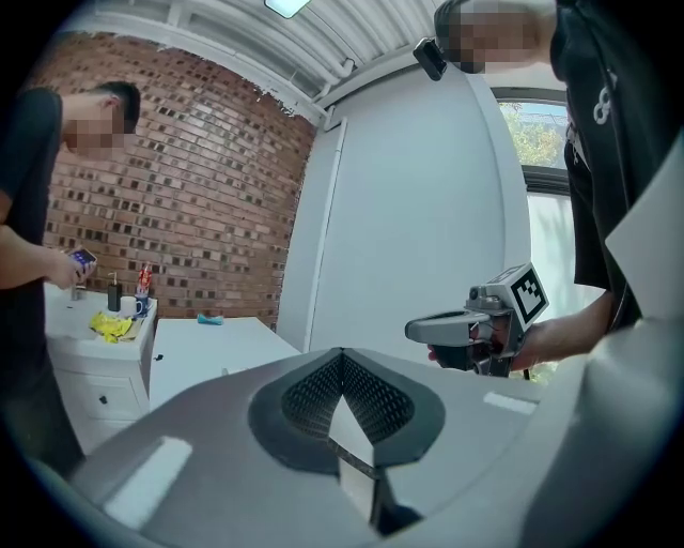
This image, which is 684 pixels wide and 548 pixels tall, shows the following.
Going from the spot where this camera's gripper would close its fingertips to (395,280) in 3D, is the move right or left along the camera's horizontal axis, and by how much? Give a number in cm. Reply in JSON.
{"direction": "right", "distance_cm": 22.3}

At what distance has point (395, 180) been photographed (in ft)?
2.411

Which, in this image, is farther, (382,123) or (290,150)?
(290,150)

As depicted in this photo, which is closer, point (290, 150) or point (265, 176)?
point (265, 176)

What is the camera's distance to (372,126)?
87.2cm

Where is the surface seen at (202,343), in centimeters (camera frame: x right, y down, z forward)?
(-60.5, 31.3, 53.2)

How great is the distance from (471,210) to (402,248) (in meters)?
0.328

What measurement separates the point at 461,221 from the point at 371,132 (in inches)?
33.27

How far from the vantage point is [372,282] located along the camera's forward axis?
75.6 centimetres

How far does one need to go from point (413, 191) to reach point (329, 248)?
551 mm

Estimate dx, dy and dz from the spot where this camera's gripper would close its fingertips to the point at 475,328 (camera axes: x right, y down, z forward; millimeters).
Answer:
(149, 15, 45)

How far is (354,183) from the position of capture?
0.906m

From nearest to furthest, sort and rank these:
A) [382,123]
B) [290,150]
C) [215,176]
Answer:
[215,176], [382,123], [290,150]

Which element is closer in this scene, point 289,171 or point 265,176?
point 265,176

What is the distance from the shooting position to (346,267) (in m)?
0.862

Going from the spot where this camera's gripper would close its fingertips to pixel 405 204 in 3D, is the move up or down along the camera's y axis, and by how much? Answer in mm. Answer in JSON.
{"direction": "up", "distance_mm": 358}

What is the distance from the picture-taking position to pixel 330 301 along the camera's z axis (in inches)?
35.44

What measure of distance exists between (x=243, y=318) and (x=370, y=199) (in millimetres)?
1071

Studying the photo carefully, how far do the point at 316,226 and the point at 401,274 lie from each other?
662 millimetres

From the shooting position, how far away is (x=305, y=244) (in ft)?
3.682

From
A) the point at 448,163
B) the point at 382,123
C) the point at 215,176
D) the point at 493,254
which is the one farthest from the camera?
the point at 382,123

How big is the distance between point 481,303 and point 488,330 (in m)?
0.044

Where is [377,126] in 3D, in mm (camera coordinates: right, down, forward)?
(229, -947, 844)

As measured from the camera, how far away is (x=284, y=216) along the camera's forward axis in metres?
1.190

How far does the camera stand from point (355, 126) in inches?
38.30

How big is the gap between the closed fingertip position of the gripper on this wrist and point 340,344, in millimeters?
790

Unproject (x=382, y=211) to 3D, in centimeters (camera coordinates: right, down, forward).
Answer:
(19.5, -29.6, 76.8)
